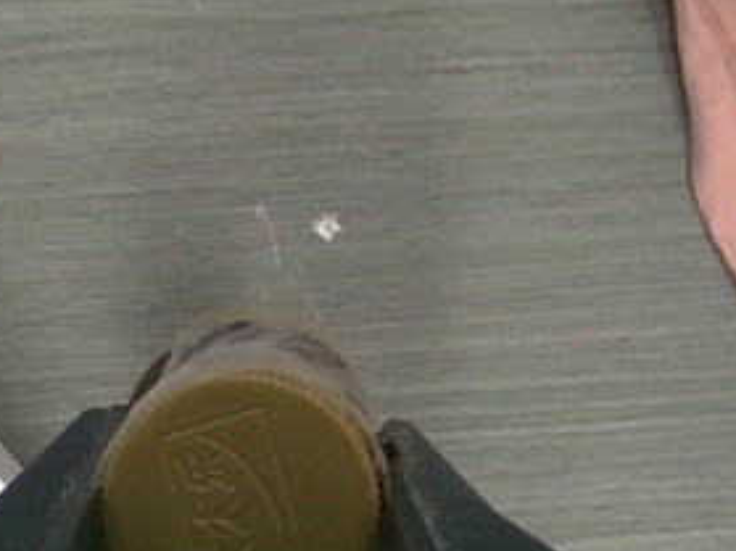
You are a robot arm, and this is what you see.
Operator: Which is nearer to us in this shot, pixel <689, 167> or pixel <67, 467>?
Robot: pixel <67, 467>
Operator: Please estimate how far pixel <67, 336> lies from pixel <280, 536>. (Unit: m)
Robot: 0.223
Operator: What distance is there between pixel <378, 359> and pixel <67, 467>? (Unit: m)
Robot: 0.216
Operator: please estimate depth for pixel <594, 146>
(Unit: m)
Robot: 0.347
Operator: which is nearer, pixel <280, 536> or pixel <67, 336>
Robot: pixel <280, 536>
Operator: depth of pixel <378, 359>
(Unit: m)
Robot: 0.330
